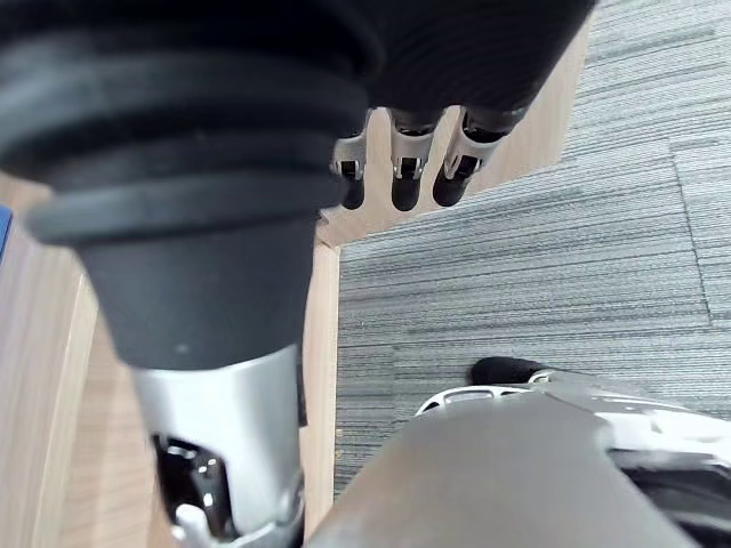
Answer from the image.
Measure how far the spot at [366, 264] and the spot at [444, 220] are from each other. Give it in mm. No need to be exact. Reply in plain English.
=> Estimated: 182 mm.
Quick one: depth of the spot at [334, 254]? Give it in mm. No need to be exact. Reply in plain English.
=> The spot at [334, 254] sits about 736 mm away.
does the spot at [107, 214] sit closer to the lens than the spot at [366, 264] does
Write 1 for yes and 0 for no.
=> 1
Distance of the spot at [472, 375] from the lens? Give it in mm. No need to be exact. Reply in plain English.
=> That's 588 mm.
